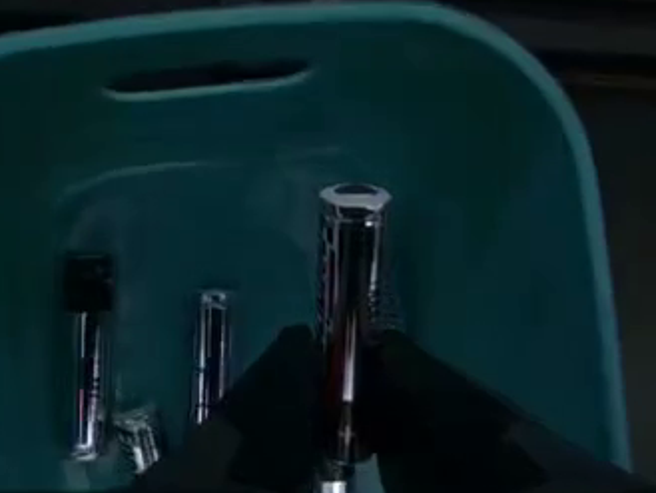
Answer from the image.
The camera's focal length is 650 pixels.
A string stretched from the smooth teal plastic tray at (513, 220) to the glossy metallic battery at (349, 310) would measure 4 centimetres.
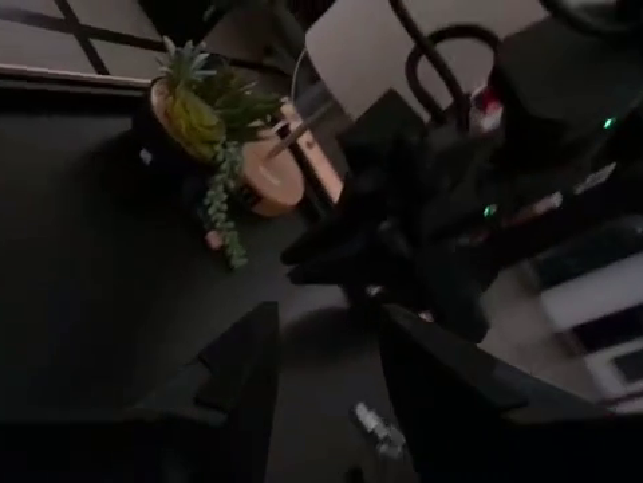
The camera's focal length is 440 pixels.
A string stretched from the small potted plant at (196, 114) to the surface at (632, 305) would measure 507 centimetres.
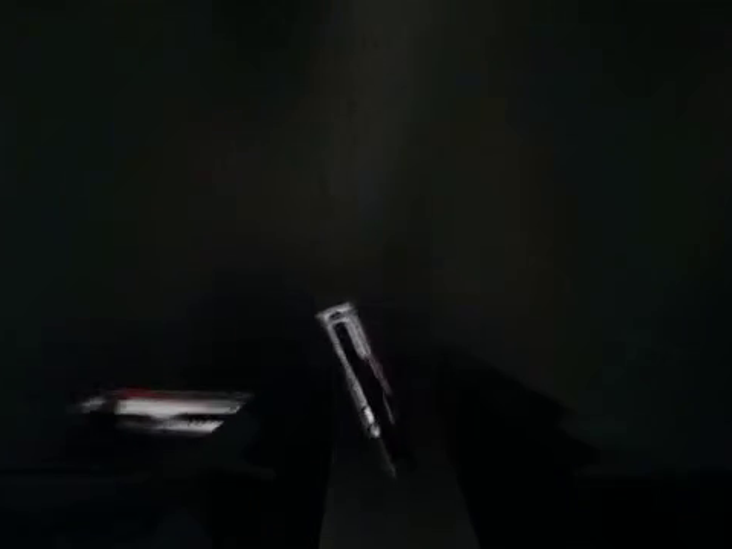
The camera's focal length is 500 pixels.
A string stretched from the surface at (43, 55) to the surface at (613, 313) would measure 16 centimetres.
